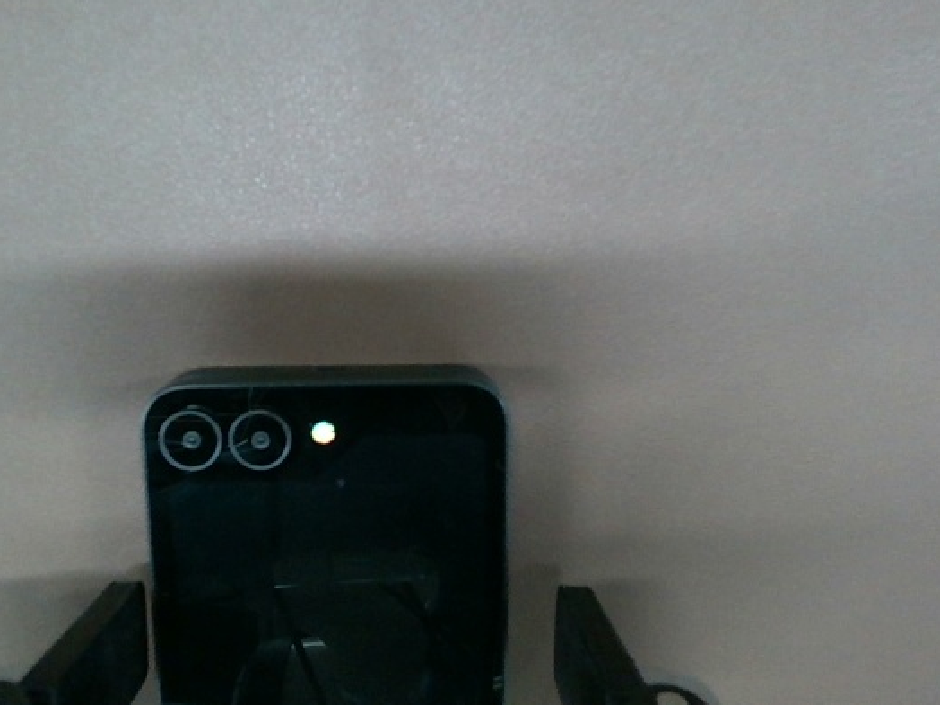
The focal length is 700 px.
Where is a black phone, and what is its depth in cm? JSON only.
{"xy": [329, 499], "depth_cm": 12.9}
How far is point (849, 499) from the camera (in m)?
0.158
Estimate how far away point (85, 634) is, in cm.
12.6
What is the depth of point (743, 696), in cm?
16.5
